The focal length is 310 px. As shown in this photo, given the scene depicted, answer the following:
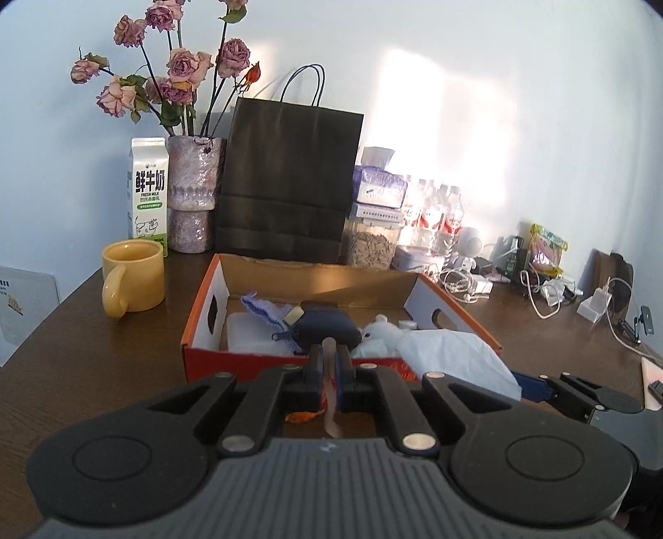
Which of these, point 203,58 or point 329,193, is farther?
point 329,193

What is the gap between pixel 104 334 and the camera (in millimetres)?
309

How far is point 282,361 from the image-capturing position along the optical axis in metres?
0.242

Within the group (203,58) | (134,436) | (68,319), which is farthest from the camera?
(203,58)

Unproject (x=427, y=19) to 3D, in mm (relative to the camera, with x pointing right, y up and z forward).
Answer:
(250, 652, 553)

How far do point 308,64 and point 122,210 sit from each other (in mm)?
567

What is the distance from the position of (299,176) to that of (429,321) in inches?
14.16

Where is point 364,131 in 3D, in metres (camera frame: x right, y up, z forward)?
(0.082, 0.337, 0.659)

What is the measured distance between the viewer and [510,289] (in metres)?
0.755

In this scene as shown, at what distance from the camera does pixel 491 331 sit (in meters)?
0.504

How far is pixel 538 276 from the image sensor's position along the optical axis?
792 millimetres

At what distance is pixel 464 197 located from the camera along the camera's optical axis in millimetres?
759

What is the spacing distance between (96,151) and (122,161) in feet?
0.304

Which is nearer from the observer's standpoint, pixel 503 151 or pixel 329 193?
pixel 329 193

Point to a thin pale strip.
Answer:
(329, 398)

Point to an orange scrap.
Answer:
(303,416)

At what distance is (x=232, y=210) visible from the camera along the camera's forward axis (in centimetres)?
58.2

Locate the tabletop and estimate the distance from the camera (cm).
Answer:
[103,352], 28.0 cm

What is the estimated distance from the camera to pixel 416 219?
0.712 meters

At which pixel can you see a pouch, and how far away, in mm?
[327, 326], 314 mm

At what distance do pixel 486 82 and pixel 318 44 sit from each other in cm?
45.8
